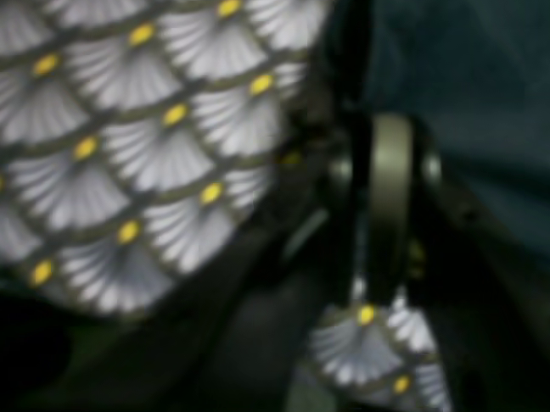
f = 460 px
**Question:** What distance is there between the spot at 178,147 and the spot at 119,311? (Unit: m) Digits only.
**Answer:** 0.052

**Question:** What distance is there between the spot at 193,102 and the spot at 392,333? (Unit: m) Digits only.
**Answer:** 0.098

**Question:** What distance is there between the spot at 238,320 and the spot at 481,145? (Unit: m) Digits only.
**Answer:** 0.115

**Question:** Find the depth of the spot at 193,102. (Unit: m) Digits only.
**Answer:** 0.149

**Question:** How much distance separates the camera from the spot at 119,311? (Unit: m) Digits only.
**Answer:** 0.150

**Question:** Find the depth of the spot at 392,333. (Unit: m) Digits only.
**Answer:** 0.151

